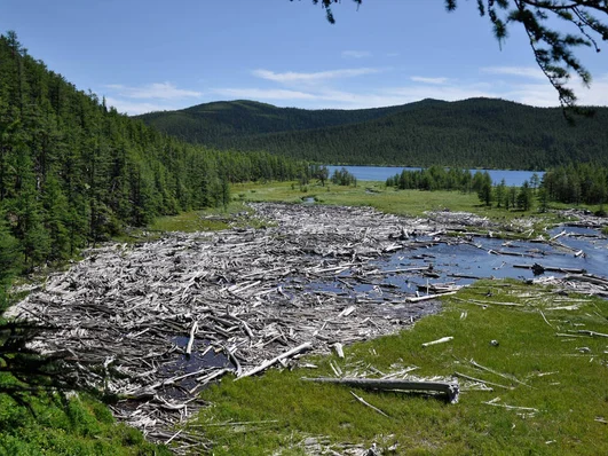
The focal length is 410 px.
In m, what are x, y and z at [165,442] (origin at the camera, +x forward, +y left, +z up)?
(13.88, 4.64, -7.20)

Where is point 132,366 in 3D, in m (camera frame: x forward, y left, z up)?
(19.56, 8.10, -6.52)

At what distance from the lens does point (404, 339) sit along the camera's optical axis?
23.2 meters

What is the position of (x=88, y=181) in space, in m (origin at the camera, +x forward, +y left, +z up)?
(52.89, 27.42, 5.90)

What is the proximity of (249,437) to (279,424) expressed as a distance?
1.36 meters

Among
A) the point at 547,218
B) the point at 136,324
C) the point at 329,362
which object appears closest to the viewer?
the point at 329,362

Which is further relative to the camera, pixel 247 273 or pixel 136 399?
pixel 247 273

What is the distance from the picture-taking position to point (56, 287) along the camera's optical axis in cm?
3067

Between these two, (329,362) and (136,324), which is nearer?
(329,362)

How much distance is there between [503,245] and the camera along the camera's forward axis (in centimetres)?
5342

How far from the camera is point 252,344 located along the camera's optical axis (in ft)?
73.5

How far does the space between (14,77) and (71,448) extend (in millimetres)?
66954

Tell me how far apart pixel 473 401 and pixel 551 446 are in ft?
10.5

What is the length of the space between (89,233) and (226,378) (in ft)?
127

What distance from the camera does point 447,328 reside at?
979 inches

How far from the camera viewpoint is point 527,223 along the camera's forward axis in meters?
71.1

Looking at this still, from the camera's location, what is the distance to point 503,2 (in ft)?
18.2

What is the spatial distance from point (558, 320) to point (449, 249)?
25.3 m

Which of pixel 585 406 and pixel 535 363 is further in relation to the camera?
pixel 535 363

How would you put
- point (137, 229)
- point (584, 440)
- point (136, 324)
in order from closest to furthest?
point (584, 440) < point (136, 324) < point (137, 229)

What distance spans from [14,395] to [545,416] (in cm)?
1784

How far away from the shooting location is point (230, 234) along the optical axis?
187 feet

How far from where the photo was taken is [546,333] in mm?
24300
